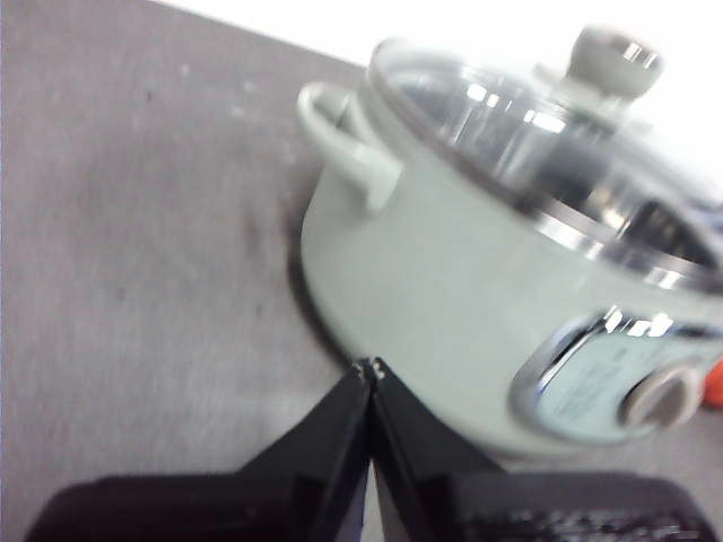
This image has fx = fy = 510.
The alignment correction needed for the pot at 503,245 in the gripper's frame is 54 mm right and 9 mm up.
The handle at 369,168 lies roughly 118 mm from the fingertips.
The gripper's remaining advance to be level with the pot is 83 mm.
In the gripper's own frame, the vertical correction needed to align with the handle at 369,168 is 35 mm up.
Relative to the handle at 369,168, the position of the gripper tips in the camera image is lower.
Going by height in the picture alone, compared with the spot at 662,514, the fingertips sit higher.
